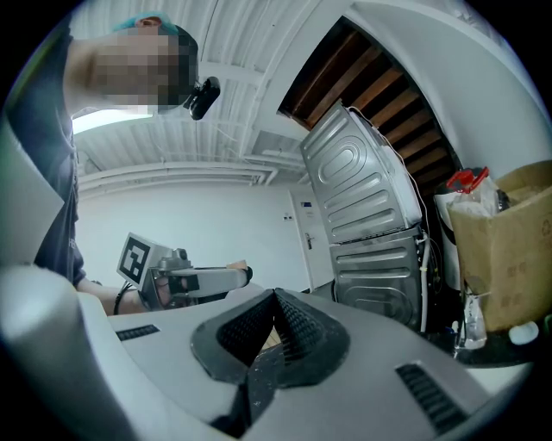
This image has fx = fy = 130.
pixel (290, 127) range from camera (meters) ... 1.46
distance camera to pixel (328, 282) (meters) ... 2.47
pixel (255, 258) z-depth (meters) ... 2.03
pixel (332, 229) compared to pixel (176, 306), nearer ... pixel (176, 306)
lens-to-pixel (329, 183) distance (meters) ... 0.79
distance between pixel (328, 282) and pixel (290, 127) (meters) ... 2.83
